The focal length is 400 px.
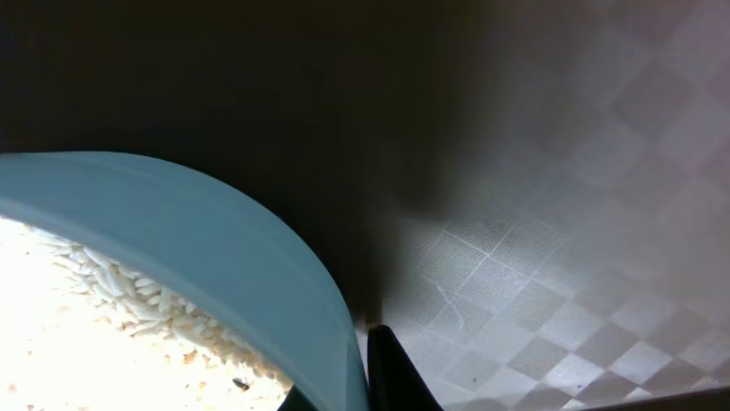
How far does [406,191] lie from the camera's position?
86mm

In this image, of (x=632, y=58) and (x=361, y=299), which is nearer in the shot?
(x=632, y=58)

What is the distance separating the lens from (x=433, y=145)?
3.21 inches

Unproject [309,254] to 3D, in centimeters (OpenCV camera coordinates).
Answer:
(-1.2, 1.0, 8.6)

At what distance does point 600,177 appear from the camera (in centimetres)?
8.5

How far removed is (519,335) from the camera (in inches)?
4.02

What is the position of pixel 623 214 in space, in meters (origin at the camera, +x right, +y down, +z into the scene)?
(0.057, 0.002, 0.088)

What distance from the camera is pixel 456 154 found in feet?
0.271

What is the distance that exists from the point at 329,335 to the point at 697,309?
0.092 metres

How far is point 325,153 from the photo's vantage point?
0.269 feet

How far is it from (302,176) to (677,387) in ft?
0.381

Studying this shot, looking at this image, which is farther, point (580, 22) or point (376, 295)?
point (376, 295)

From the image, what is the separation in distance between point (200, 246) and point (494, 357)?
8.1 centimetres

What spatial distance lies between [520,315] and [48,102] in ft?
0.376

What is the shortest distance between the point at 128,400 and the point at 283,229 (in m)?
0.056

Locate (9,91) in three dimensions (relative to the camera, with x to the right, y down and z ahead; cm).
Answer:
(-7.0, -2.2, 7.7)

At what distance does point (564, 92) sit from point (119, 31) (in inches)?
3.35

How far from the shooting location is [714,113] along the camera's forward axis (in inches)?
3.11

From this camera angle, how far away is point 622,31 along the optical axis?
7.3 centimetres

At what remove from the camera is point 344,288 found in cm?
9.6

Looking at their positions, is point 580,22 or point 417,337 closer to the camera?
point 580,22
